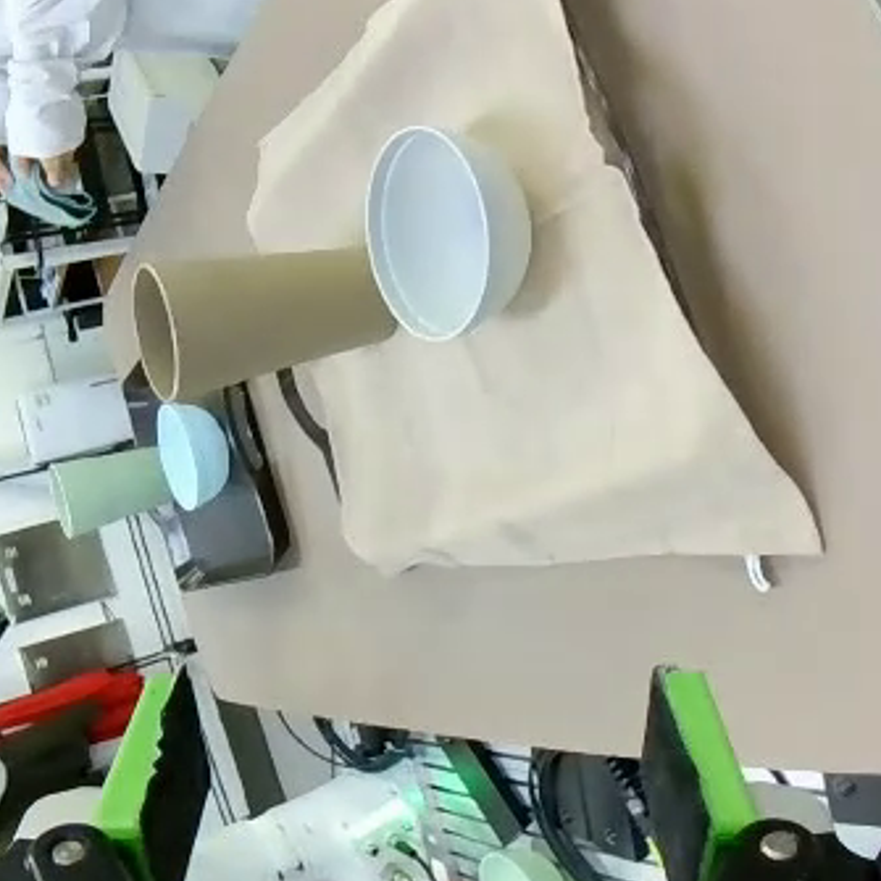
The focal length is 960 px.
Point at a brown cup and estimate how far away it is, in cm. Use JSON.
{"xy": [219, 322], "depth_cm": 55.0}
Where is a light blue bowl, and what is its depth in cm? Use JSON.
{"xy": [190, 435], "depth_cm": 93.1}
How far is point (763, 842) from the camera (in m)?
0.10
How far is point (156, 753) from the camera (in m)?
0.12
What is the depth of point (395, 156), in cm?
51.1
